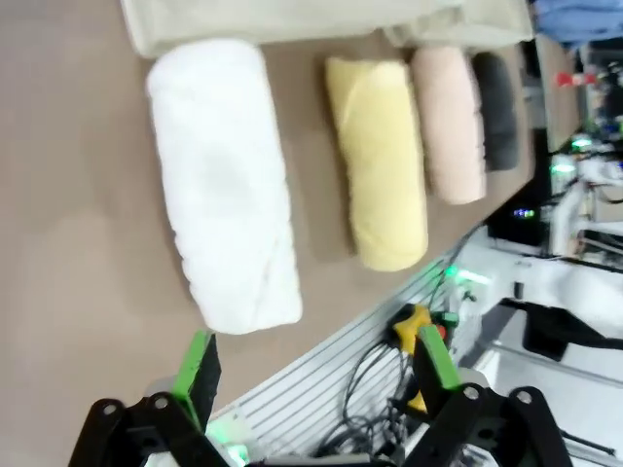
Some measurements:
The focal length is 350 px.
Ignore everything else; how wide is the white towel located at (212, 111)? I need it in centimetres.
8.3

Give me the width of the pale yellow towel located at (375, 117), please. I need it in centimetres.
7.7

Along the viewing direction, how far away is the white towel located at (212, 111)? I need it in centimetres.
20.2

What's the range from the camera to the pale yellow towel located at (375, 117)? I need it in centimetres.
30.6

